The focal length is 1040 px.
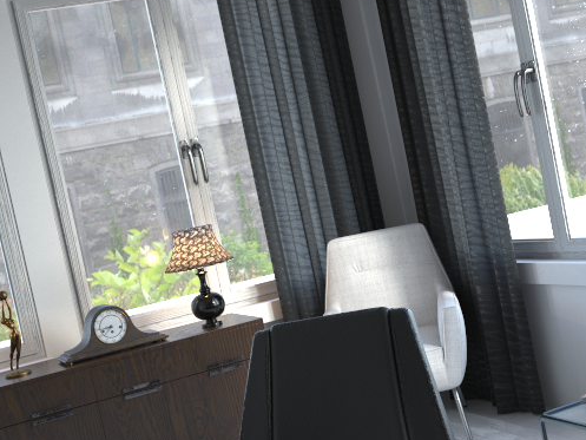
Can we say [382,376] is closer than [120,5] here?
Yes

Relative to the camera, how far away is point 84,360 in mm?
3938

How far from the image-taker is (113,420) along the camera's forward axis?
386 cm

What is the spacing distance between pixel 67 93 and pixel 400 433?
2.62 metres

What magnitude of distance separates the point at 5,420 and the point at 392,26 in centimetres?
230

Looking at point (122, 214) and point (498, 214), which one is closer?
point (498, 214)

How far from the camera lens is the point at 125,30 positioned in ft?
14.6

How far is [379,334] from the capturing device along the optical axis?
230 centimetres

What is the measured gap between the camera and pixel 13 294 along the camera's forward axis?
13.8ft

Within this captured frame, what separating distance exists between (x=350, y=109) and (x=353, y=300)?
877mm

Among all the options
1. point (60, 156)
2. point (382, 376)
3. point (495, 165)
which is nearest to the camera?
point (382, 376)

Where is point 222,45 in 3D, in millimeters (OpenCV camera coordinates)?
(-312, -767, 4614)

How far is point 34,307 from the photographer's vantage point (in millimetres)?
4252

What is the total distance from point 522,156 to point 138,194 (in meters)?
1.60

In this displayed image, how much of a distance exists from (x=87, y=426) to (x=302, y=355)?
173 cm

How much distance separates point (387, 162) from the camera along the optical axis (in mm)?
4883

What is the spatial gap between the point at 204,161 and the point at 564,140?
150 centimetres

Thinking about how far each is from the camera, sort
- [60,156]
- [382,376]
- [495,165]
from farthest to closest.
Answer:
[60,156] > [495,165] > [382,376]

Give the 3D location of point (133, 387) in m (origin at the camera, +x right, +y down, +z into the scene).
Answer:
(-0.59, 0.63, 3.89)

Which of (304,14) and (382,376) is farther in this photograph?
(304,14)

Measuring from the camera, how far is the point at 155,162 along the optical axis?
4.48 metres

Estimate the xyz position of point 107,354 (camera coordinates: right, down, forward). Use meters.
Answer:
(-0.70, 0.51, 3.96)

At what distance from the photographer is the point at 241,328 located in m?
4.06
